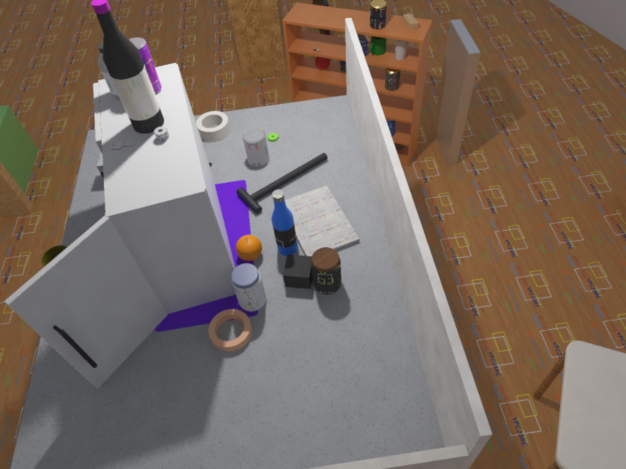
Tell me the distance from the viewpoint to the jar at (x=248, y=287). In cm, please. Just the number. 126
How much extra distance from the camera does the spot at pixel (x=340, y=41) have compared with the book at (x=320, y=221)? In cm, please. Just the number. 109
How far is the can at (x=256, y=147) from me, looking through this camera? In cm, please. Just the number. 163
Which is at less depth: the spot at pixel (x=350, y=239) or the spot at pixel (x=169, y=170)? spot at pixel (x=169, y=170)
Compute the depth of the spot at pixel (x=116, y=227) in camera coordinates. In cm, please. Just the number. 108
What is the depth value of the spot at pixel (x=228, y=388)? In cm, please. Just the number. 123
